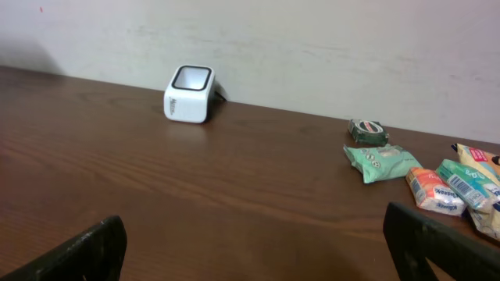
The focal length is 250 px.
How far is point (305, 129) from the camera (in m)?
0.540
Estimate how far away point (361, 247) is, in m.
0.293
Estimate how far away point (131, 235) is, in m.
0.284
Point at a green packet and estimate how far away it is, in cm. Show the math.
Pixel: (384, 163)
Endpoints: (352, 164), (419, 163)
Apparent size = √((419 - 352)² + (164 - 163)²) = 67 px
Real size ≈ 10.9 cm
Distance = focal length × real size / apparent size = 250 × 10.9 / 67 = 40.7 cm
